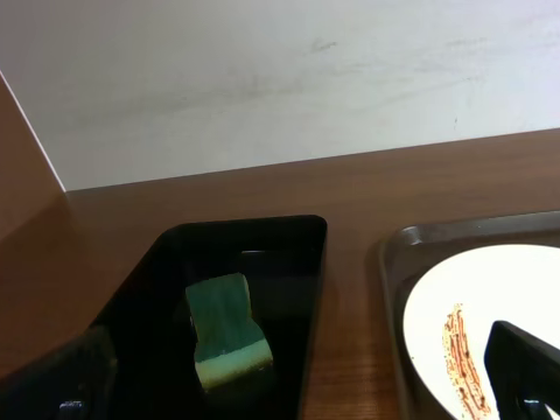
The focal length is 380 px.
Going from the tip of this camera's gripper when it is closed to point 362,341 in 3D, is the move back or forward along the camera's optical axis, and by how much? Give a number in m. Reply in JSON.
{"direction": "forward", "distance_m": 0.198}

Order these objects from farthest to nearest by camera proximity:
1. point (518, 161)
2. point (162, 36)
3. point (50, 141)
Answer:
point (50, 141) > point (162, 36) > point (518, 161)

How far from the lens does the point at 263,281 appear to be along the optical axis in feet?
1.249

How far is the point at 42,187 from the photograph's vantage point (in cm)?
70.4

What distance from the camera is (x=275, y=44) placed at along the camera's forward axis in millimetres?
554

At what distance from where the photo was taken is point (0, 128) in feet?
2.093

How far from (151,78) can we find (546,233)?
0.578m

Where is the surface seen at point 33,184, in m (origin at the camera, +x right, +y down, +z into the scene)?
(-0.430, -0.044, 0.685)

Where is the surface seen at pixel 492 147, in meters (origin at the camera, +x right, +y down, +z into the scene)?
(0.312, -0.091, 0.533)

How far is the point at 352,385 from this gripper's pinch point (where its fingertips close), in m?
0.196

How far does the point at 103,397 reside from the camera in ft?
0.304

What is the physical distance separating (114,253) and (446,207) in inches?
16.38

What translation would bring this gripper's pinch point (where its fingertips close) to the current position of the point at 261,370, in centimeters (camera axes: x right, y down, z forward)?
(-1.8, 8.8, 19.2)

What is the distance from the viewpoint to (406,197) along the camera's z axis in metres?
0.461

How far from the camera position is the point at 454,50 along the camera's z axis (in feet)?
1.695

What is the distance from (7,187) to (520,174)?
2.505ft

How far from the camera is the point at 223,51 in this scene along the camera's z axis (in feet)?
1.875

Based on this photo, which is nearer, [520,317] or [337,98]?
[520,317]

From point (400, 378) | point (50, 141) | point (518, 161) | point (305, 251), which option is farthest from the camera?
point (50, 141)

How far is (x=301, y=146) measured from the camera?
62.9 cm

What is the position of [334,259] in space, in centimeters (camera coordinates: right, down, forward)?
(5.6, 5.1, 38.6)

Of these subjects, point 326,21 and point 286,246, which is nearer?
point 286,246

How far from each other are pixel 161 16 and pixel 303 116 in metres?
0.252

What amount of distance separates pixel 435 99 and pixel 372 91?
3.76 inches

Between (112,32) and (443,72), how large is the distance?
19.53 inches

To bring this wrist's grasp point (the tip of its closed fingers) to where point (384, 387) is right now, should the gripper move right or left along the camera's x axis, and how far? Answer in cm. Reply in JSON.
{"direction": "right", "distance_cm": 6.7}

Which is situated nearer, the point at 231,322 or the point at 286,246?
the point at 231,322
